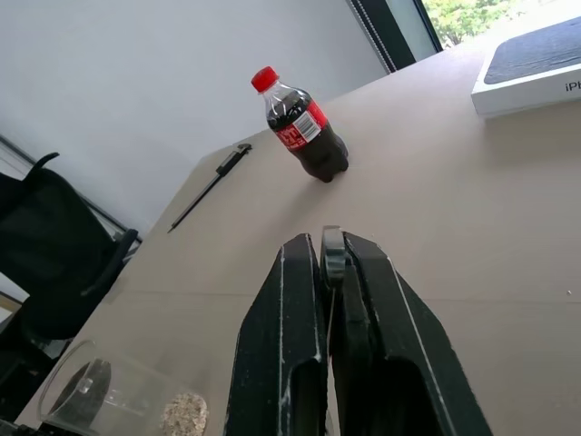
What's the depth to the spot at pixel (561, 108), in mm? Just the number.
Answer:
288
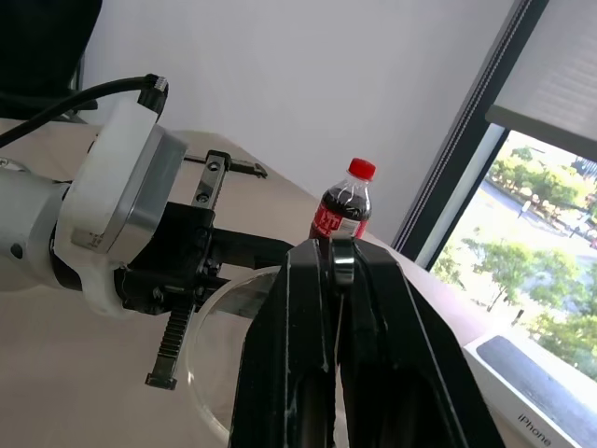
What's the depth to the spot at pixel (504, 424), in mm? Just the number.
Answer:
326
